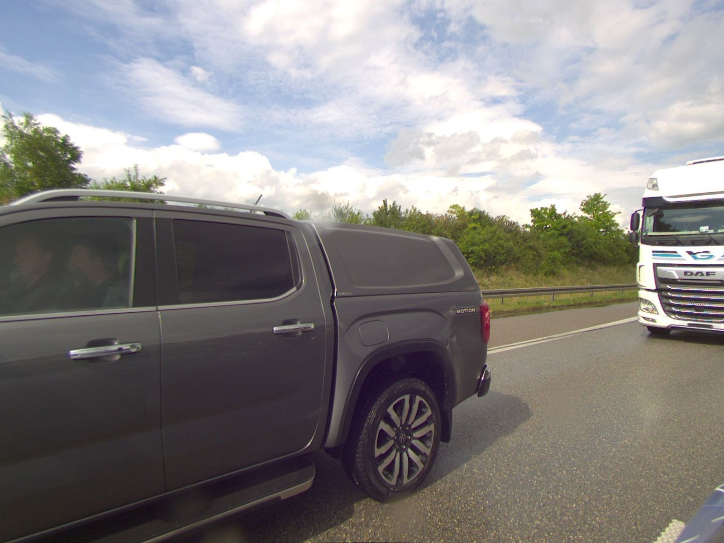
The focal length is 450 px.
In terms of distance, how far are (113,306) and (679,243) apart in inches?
425

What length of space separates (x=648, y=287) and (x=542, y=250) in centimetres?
2399

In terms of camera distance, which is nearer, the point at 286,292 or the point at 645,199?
the point at 286,292

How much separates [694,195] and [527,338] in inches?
177

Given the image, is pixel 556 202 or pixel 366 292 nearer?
pixel 366 292

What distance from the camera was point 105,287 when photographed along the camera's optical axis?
1.89 meters

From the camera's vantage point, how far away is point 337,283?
9.39 ft

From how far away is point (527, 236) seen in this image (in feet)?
108

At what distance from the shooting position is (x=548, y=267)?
106 ft

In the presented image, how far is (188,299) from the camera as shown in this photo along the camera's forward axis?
2172mm

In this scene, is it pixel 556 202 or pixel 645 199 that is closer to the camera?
pixel 645 199

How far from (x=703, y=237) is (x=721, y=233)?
0.29m

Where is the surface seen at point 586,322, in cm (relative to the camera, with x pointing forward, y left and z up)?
(1263, -634, -139)

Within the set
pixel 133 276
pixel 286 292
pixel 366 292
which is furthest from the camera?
pixel 366 292

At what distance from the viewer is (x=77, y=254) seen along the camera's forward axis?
1.81 meters

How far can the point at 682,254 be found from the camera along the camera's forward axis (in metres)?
9.45

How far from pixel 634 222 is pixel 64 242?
11.5 meters

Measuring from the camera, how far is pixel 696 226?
10.9m

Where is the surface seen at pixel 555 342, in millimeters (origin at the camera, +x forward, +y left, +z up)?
(9071, -3931, -1380)

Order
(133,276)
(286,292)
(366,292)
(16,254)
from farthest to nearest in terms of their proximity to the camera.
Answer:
(366,292) > (286,292) > (133,276) > (16,254)

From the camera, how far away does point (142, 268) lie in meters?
2.21

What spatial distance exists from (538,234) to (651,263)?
2502 cm

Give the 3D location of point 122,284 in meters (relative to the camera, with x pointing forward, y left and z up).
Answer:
(2.25, 1.19, -0.06)
